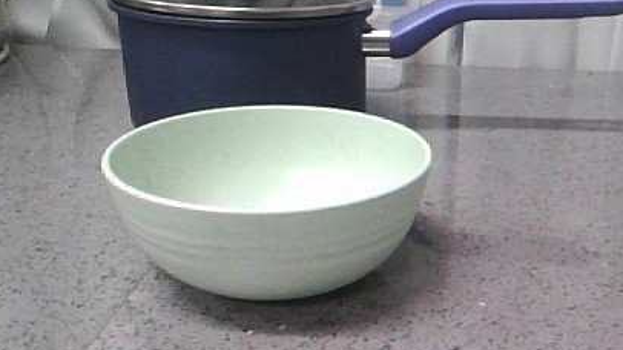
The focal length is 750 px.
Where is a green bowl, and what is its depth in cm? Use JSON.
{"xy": [267, 197], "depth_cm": 38.1}
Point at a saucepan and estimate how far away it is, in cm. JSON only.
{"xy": [241, 46], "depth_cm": 43.4}
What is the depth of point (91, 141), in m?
0.493
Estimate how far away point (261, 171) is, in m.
0.380
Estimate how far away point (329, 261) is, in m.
0.284
